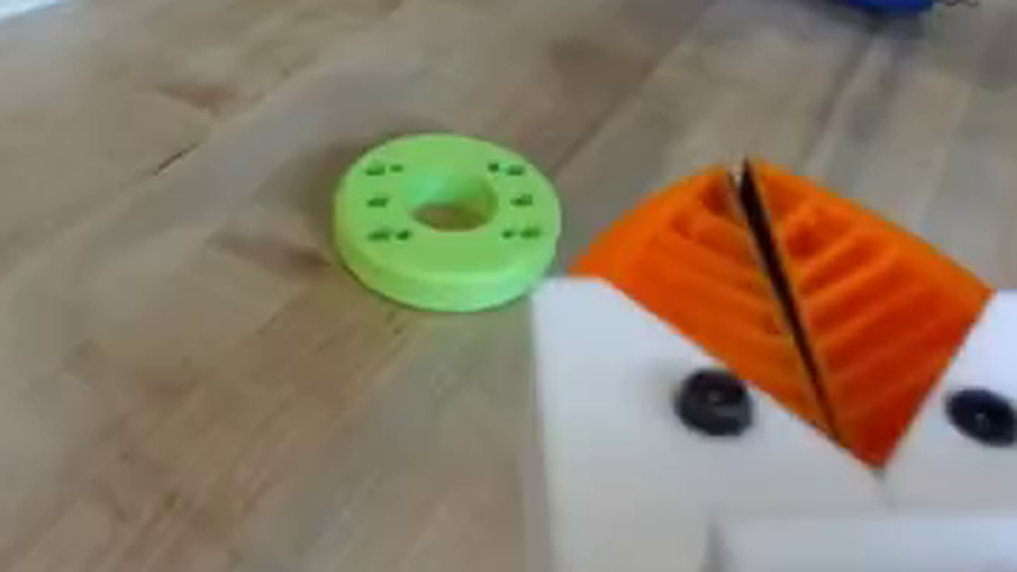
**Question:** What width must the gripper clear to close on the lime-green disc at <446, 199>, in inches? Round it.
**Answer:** about 3 inches

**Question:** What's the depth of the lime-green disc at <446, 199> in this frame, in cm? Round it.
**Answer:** about 42 centimetres

